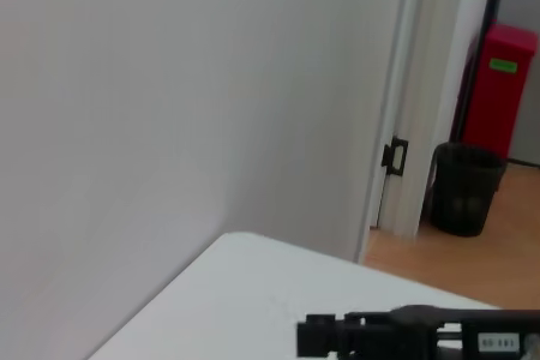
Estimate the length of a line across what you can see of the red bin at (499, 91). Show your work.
Real span: about 18.0 cm
Edge pixels: (474, 82), (522, 95)
Span in the image = sqrt((522 - 474)^2 + (95 - 82)^2) = 50 px
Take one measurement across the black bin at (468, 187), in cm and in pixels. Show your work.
Real span: about 30.4 cm
Edge pixels: (444, 232), (475, 145)
Span in the image = sqrt((475 - 444)^2 + (232 - 145)^2) = 92 px
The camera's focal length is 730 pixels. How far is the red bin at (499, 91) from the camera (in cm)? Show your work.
Depth = focal length * real span / span in the image = 730 * 18.0 / 50 = 262.8 cm
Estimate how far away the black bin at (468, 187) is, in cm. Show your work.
Depth = focal length * real span / span in the image = 730 * 30.4 / 92 = 241.2 cm
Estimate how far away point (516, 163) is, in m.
2.962
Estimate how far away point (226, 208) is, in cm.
73.6
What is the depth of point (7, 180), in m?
0.426
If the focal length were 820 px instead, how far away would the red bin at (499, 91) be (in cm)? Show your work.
Depth = focal length * real span / span in the image = 820 * 18.0 / 50 = 295.2 cm
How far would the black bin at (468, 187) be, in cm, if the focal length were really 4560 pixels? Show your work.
Depth = focal length * real span / span in the image = 4560 * 30.4 / 92 = 1506.8 cm
